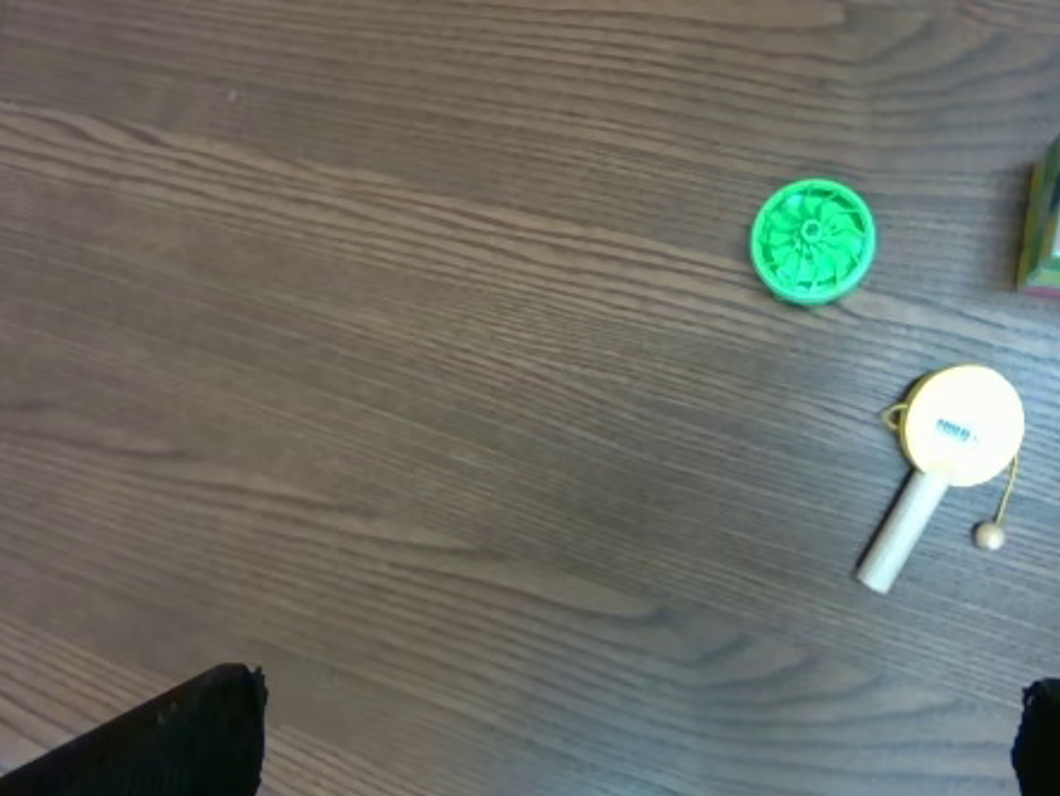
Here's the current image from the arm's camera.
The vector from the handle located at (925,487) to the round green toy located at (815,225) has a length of 11.7 cm.
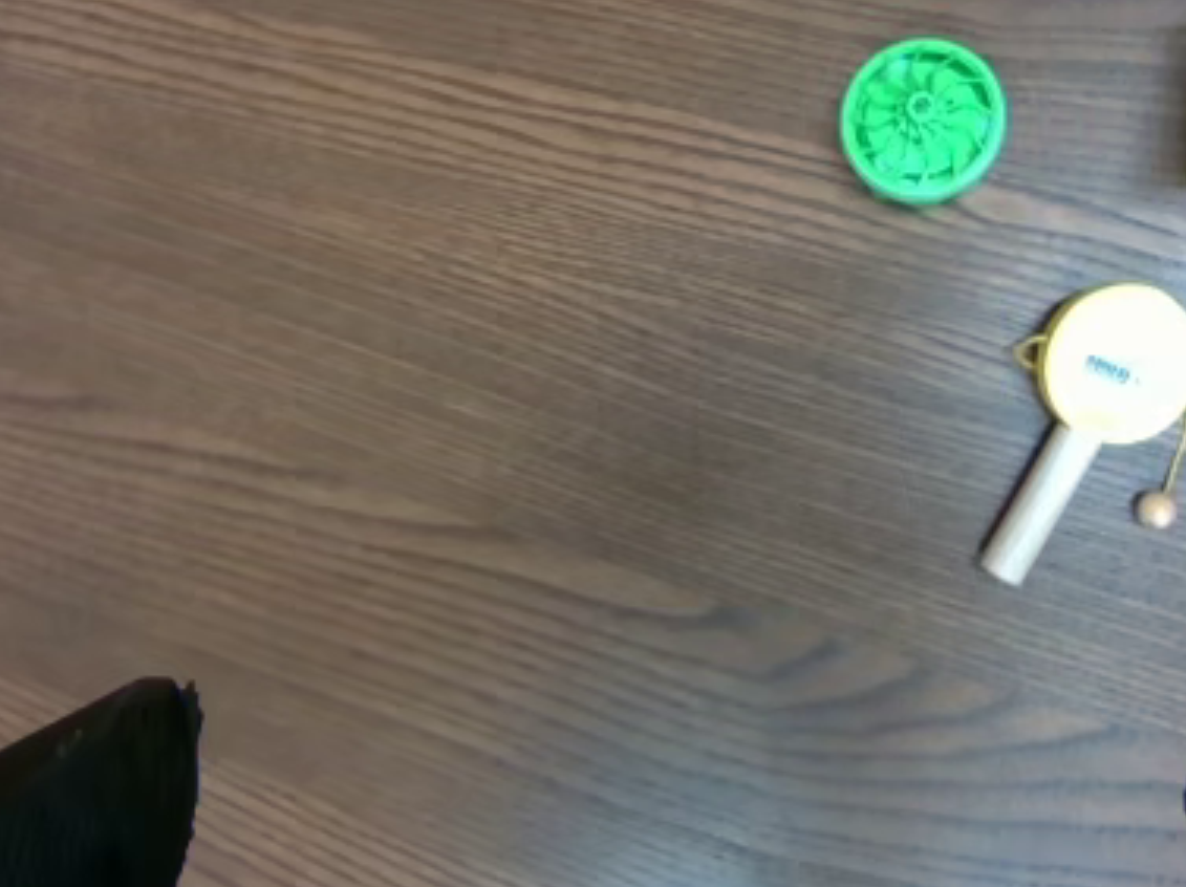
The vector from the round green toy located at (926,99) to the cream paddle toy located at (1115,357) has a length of 9.9 cm.
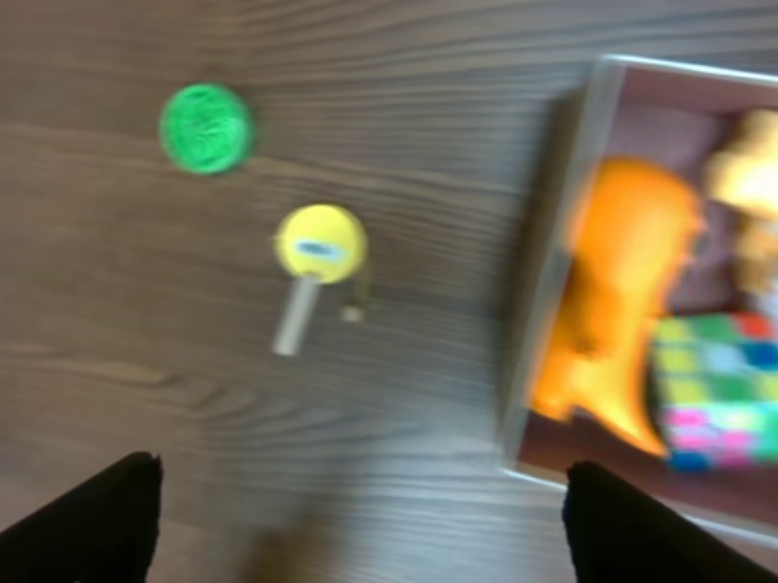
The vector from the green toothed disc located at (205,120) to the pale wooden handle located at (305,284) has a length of 11.5 cm.
